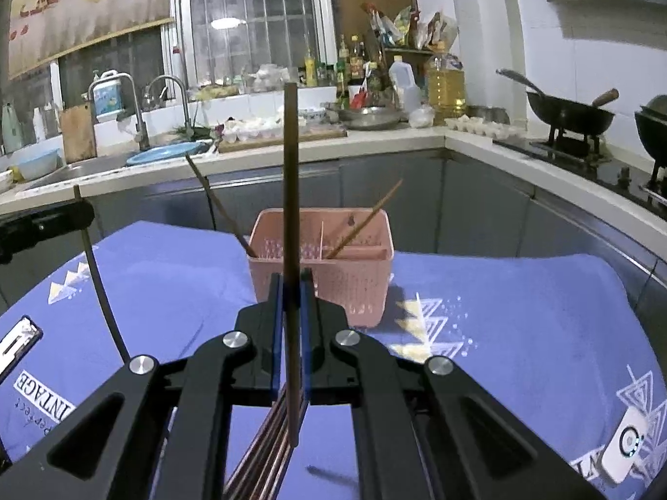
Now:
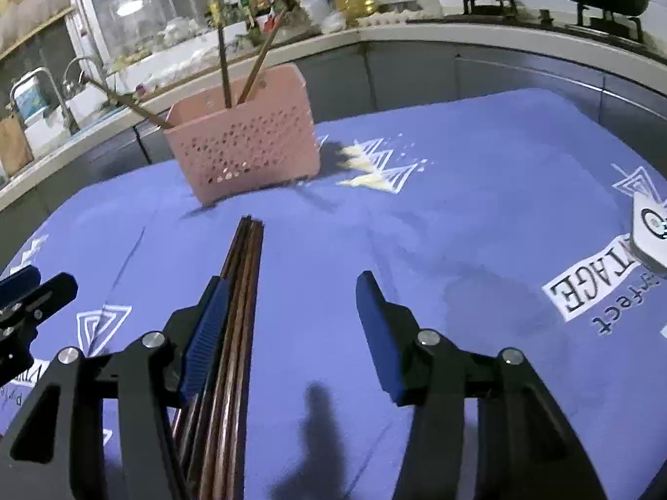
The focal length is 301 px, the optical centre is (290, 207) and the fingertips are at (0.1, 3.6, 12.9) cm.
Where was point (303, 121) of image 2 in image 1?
[382, 284]
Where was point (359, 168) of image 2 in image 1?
[413, 333]
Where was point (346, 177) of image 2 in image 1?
[400, 340]
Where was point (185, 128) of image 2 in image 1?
[268, 262]
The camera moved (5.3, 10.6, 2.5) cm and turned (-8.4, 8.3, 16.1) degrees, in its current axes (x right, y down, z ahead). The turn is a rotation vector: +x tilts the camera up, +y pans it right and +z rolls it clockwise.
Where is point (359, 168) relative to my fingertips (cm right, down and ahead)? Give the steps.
Match in image 1: (413, 333)
Lens distortion: too large to triangulate
Depth by eye ≈ 33.6 cm
Right of the camera ≈ 7.9 cm
Down from the camera ≈ -4.5 cm
From the fingertips = (right, down, depth) − fingertips = (7.9, -4.5, 33.6) − (0.1, 3.6, 12.9) = (7.8, -8.1, 20.7) cm
Between the fingers? no
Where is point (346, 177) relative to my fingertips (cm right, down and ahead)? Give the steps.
Match in image 1: (400, 340)
Lens distortion: too large to triangulate
Depth by eye ≈ 32.6 cm
Right of the camera = (x − centre x) × depth ÷ focal length = (346 − 290) × 32.6 ÷ 301 = 6.1 cm
Down from the camera = (y − centre y) × depth ÷ focal length = (177 − 207) × 32.6 ÷ 301 = -3.2 cm
From the fingertips = (right, down, depth) − fingertips = (6.1, -3.2, 32.6) − (0.1, 3.6, 12.9) = (6.0, -6.8, 19.7) cm
Between the fingers? no
